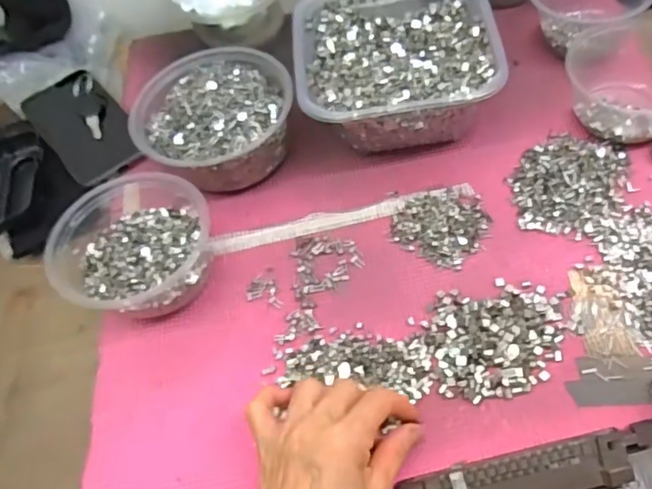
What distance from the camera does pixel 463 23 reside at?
51.0 cm

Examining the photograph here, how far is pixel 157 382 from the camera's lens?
43.7cm

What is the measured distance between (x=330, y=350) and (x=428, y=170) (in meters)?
0.19

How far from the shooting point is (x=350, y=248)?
46.8cm

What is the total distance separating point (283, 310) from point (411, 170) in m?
0.17

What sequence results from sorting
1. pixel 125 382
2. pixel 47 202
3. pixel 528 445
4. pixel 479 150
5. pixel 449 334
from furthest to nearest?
pixel 47 202 > pixel 479 150 > pixel 125 382 > pixel 449 334 > pixel 528 445

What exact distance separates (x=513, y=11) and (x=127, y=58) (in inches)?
16.81

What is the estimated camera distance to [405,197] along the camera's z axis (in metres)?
0.48

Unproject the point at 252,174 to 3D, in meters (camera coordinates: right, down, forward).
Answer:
(-0.060, -0.060, 0.505)

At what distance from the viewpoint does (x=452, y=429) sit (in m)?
0.37

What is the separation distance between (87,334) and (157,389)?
0.345 feet

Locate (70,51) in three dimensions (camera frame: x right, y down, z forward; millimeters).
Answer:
(-272, -212, 683)

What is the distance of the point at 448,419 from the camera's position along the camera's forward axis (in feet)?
1.23

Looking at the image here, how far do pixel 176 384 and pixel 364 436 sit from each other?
0.560ft

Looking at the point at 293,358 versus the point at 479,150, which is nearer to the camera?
the point at 293,358

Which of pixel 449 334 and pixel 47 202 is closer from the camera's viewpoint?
pixel 449 334

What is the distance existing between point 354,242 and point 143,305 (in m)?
0.16

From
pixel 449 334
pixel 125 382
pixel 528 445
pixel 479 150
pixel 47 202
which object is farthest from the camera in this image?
pixel 47 202

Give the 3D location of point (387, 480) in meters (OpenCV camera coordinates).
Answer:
(0.037, 0.140, 0.329)

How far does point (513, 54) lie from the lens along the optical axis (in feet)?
1.79

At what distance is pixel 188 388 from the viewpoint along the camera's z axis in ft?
1.40

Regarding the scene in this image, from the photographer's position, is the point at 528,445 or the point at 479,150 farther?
the point at 479,150

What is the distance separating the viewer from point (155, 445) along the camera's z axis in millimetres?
408
